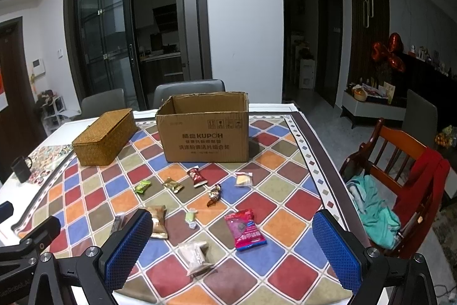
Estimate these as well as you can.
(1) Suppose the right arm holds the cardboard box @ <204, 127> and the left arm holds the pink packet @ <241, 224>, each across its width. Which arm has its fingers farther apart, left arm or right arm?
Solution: right arm
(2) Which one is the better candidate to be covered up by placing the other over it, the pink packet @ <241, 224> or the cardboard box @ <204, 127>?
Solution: the pink packet
